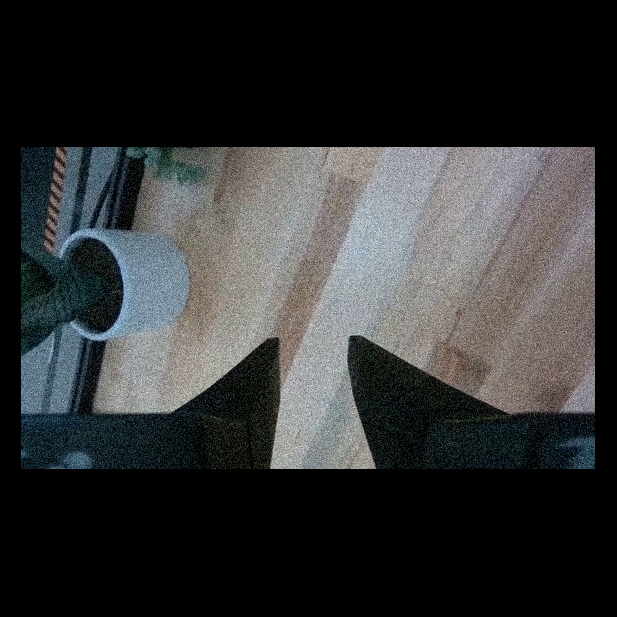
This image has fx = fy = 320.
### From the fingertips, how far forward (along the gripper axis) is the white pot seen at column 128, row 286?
14.9 cm

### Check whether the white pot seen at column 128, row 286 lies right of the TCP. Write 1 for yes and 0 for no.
0

